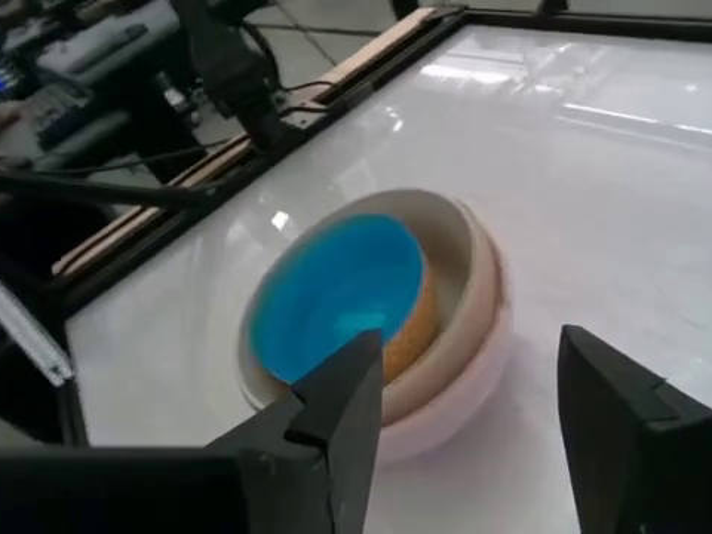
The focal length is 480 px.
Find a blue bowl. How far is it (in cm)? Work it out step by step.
Pixel: (341, 288)
Opposite edges: (250, 330), (422, 256)
Apparent size = sqrt((422 - 250)^2 + (330 - 256)^2) = 187 px
Actual size ≈ 12.0 cm
Distance from the camera = focal length * actual size / apparent size = 480 * 12.0 / 187 = 30.8 cm
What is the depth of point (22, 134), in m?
1.063
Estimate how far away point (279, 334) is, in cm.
31.1
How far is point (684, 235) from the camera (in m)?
0.334
